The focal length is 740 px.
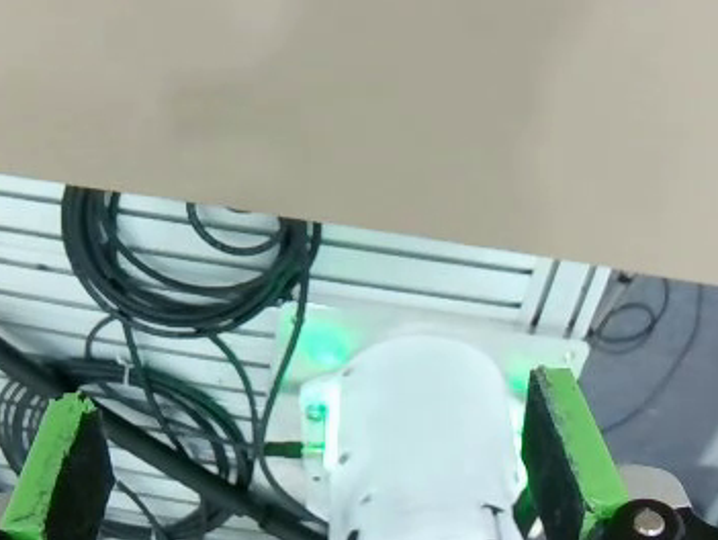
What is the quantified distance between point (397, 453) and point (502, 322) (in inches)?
5.53

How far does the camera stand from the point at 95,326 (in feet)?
1.82

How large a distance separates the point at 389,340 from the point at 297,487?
17.8 cm

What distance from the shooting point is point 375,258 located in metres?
0.53

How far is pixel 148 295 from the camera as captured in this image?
21.07 inches

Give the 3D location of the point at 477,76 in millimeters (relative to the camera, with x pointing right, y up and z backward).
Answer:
(52, 83, -313)

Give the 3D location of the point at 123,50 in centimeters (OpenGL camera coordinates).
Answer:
(-10.2, 9.6, -30.3)

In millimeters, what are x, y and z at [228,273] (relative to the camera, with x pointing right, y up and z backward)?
(-94, -3, -531)

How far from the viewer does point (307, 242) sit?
512 mm

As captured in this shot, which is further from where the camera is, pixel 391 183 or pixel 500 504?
pixel 500 504

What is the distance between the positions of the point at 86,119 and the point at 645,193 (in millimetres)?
268

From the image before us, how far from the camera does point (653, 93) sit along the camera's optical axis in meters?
0.32

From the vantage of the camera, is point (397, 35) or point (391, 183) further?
point (391, 183)

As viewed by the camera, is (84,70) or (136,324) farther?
(136,324)

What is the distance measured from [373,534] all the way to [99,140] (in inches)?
10.89

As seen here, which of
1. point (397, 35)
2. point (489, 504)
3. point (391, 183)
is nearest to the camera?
point (397, 35)

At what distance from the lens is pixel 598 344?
151.6cm

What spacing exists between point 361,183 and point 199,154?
7.5 centimetres

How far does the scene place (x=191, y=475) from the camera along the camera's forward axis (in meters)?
0.60

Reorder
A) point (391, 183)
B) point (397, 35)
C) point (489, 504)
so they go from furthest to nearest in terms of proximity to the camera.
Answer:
point (489, 504)
point (391, 183)
point (397, 35)

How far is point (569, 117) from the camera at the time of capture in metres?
0.32

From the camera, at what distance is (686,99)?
0.32 m

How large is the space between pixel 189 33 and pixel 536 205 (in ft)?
0.58
